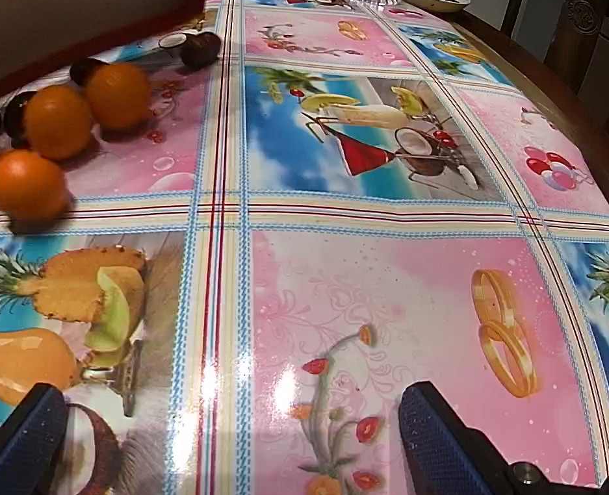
- Determine whether the table at x=366, y=264 is located at a distance greater than 300 mm from the camera. Answer yes or no.
- no
- Less than 90 mm from the camera: is that where the spot at pixel x=199, y=326 is? Answer yes or no.
- no
- From where this photo was taken, how far away is the spot at pixel x=474, y=102?
- 254 mm
- If you measured from the camera, would the spot at pixel x=289, y=235 or the spot at pixel x=484, y=380 be closer?
- the spot at pixel x=484, y=380
- What distance separates the spot at pixel x=123, y=414 from the camera?
- 100 mm
- Using depth, how far is the table at x=366, y=264 from the spot at pixel x=123, y=414?
- 98 mm
- What's the depth of the spot at pixel x=268, y=420 in this frame?
- 106 mm
